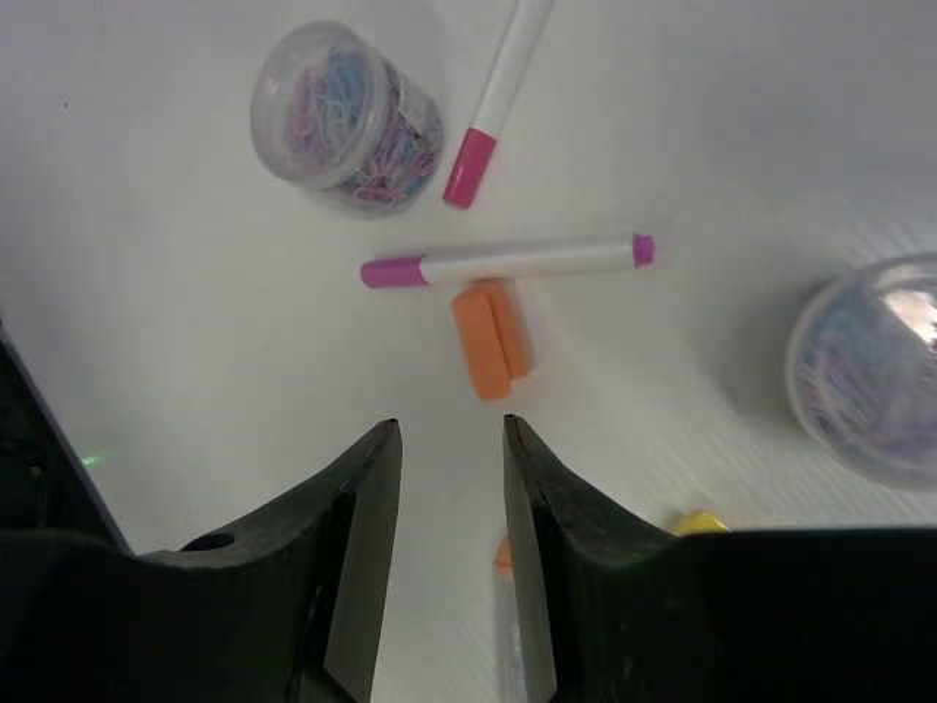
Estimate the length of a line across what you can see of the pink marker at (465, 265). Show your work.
Real size ~ 12.3 cm
Edge pixels: (360, 274), (655, 249)
Size in pixels = sqrt((655 - 360)**2 + (274 - 249)**2) = 296 px
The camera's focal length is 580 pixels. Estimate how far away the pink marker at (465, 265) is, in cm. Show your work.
Depth = focal length * real size / size in pixels = 580 * 12.3 / 296 = 24.1 cm
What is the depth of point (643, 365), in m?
0.217
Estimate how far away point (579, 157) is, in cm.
22.3
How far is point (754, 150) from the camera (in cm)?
19.9
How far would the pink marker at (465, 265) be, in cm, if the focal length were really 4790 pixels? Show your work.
Depth = focal length * real size / size in pixels = 4790 * 12.3 / 296 = 199.0 cm
